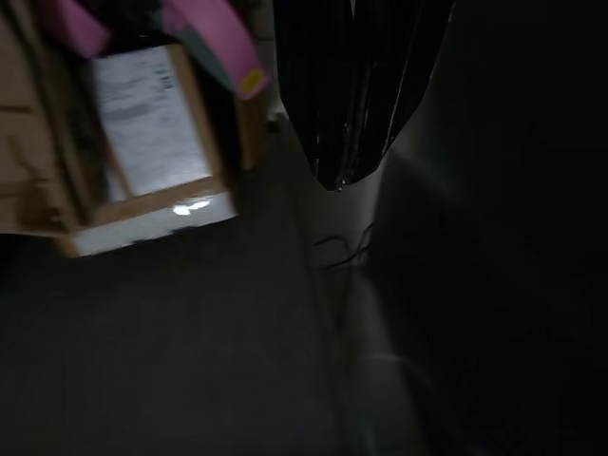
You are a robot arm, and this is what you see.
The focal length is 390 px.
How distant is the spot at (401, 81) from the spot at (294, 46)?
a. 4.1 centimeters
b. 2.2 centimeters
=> b.
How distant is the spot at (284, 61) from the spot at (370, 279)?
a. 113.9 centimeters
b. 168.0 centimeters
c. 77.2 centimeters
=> c.
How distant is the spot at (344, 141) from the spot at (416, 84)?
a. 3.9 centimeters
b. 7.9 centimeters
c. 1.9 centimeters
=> c.
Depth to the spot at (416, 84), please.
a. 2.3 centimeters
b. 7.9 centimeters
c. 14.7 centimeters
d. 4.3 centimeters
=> b.
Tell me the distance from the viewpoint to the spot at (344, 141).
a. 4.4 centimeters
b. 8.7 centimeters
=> b.
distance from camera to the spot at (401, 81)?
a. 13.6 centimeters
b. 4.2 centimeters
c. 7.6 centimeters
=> c.
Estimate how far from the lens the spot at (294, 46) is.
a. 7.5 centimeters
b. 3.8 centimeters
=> a.
